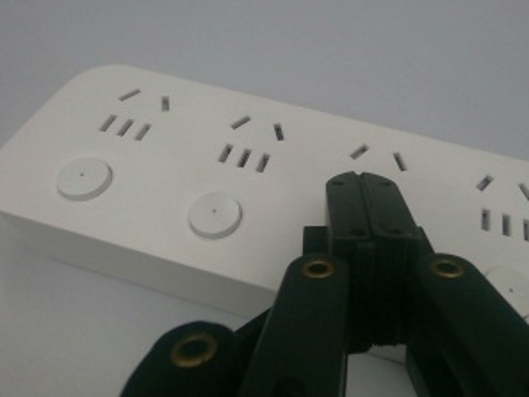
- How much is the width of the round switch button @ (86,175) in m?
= 0.016
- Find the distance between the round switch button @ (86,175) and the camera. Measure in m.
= 0.115
